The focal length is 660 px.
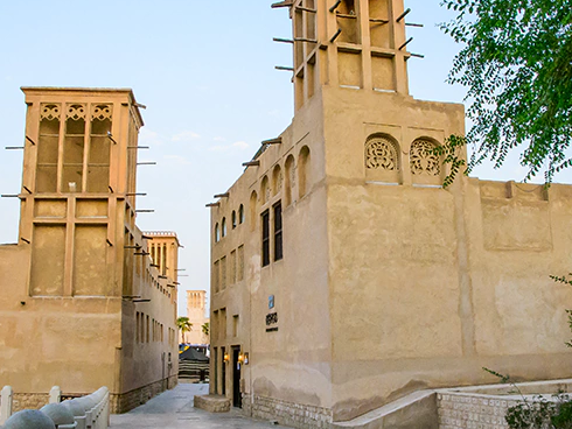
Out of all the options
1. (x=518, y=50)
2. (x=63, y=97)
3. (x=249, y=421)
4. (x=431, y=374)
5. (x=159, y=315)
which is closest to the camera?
(x=518, y=50)

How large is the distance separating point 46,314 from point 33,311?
451 mm

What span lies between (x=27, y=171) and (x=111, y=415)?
30.3 ft

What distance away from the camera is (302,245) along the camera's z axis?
17.8 metres

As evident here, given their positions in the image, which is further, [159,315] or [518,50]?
[159,315]

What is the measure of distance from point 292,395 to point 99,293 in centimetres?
876

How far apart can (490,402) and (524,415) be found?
294cm

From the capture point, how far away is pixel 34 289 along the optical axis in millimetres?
23035

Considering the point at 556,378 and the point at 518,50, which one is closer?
the point at 518,50

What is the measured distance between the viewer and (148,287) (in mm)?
31765

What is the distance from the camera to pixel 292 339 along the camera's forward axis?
18349 millimetres

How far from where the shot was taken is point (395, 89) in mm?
17940

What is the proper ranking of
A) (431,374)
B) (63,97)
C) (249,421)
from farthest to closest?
1. (63,97)
2. (249,421)
3. (431,374)

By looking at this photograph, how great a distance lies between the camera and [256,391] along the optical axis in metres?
21.6

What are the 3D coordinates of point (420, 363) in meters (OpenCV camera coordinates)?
(3.21, 3.55, 15.98)

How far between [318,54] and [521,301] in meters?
8.38

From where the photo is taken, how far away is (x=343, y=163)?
54.0 feet

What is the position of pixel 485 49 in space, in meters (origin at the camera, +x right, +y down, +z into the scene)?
(2.97, -2.47, 9.96)

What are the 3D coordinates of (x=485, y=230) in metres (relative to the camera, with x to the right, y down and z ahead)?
(5.21, 0.41, 17.56)

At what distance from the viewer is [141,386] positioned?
28.9m

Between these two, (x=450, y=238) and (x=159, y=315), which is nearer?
(x=450, y=238)

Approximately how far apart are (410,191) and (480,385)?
5.01 metres

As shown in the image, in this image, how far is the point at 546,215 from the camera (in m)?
18.5
